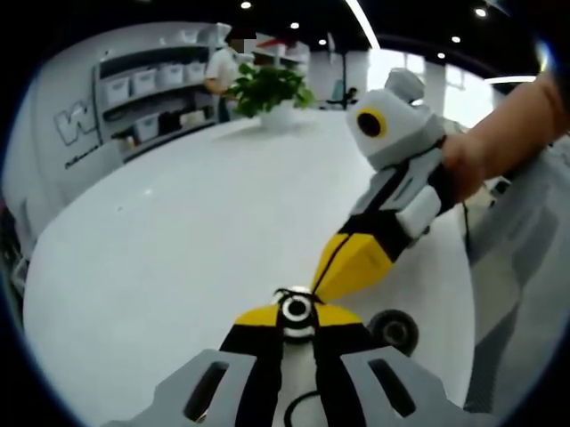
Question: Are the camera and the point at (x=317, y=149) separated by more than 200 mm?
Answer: Yes

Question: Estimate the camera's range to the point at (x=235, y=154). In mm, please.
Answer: 470

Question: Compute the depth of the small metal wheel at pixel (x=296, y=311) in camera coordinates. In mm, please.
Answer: 121

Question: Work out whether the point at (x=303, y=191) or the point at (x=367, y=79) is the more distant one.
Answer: point at (x=367, y=79)

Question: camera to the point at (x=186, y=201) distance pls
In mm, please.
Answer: 285

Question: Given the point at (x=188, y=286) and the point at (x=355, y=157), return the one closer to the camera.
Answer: point at (x=188, y=286)

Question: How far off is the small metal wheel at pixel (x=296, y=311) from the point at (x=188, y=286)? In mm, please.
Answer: 109

